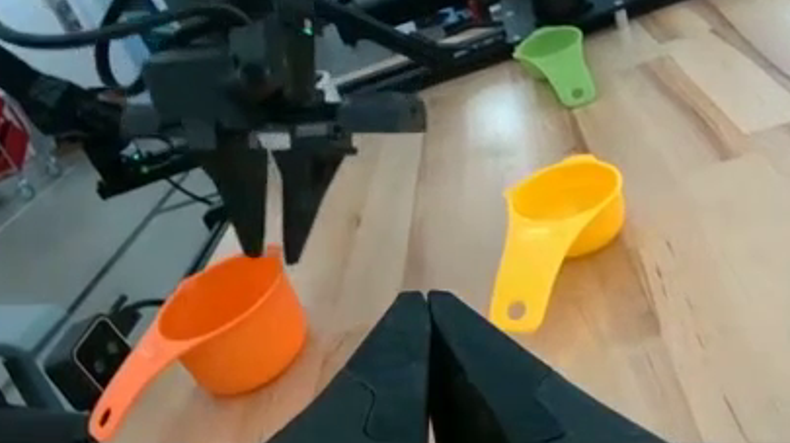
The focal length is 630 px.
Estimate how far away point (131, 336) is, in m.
0.45
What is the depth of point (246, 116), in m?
0.33
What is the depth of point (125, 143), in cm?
87.0
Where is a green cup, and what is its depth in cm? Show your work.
Position in the image: (553, 47)
Edges: (546, 81), (582, 45)
Size in the image = √((582 − 546)² + (81 − 45)²) = 51 px
Real size ≈ 4.8 cm
Distance from the camera = focal length × real size ÷ size in the image = 630 × 4.8 ÷ 51 = 59.3 cm
